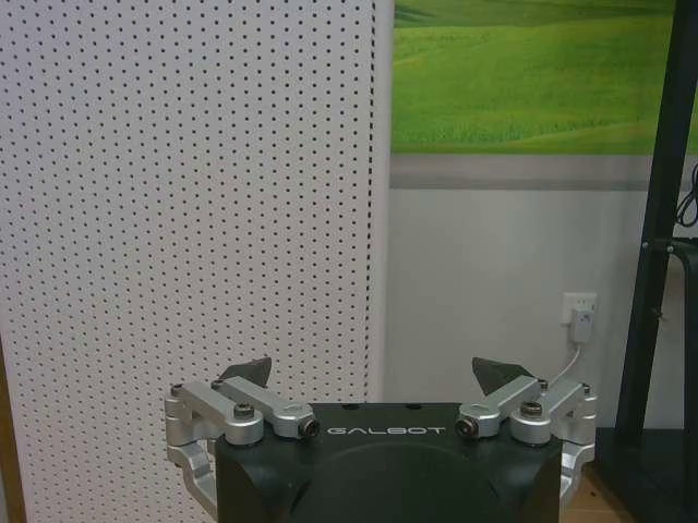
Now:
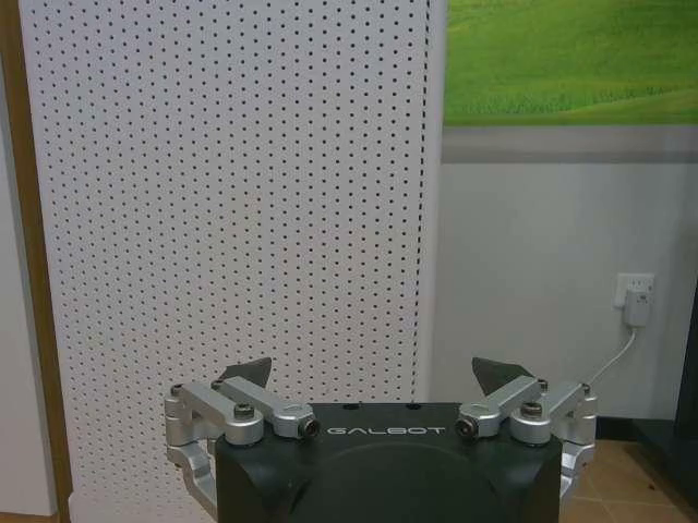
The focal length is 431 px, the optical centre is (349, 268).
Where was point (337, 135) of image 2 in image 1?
[285, 190]
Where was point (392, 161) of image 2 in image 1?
[338, 216]
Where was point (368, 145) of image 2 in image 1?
[315, 200]
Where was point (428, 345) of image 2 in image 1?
[376, 386]
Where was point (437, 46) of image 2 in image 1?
[380, 107]
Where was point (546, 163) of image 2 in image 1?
[497, 190]
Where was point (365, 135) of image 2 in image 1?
[313, 190]
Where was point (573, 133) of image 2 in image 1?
[521, 161]
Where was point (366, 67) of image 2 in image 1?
[312, 126]
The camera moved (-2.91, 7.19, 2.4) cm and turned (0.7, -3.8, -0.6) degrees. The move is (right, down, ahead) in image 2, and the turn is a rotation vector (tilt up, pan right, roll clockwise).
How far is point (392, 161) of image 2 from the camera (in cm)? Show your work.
Same point in image 1: (338, 216)
Lens distortion: small
Without the rotation = (338, 216) rotated by (-0.7, 3.8, 0.6) degrees = (367, 221)
Parallax in y = 221 − 161 = 60 px
Pixels from centre = 221 − 268 = -47 px
Depth = (focal length × move down − pixels from centre × move ahead) ÷ parallax = (431 × 7.19 − (-47) × 2.4) ÷ 60 = (3098.89 − (-112.8)) ÷ 60 = 3211.69 ÷ 60 = 53.5 cm
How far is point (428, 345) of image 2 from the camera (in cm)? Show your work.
Same point in image 1: (376, 386)
Lens distortion: small
Without the rotation = (376, 386) rotated by (-0.7, 3.8, 0.6) degrees = (404, 393)
Parallax in y = 393 − 345 = 48 px
Pixels from centre = 393 − 268 = 125 px
Depth = (focal length × move down − pixels from centre × move ahead) ÷ parallax = (431 × 7.19 − 125 × 2.4) ÷ 48 = (3098.89 − 300) ÷ 48 = 2798.89 ÷ 48 = 58.3 cm
